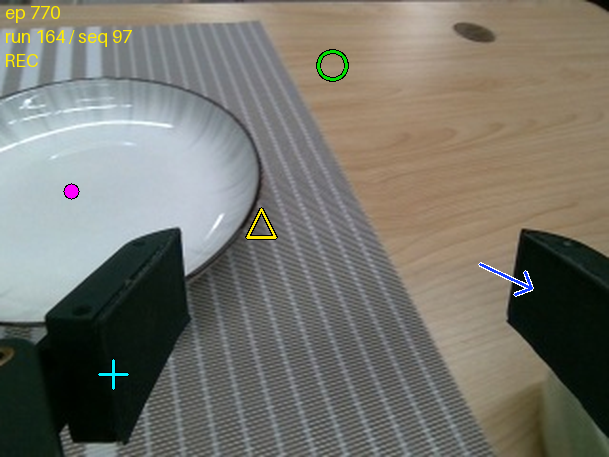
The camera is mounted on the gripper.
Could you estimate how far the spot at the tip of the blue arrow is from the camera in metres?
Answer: about 0.087 m
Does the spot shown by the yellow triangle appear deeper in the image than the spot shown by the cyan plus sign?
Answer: yep
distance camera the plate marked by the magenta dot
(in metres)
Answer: about 0.242 m
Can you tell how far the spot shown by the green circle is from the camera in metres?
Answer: about 0.380 m
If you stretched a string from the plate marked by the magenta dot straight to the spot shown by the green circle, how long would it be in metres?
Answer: about 0.248 m
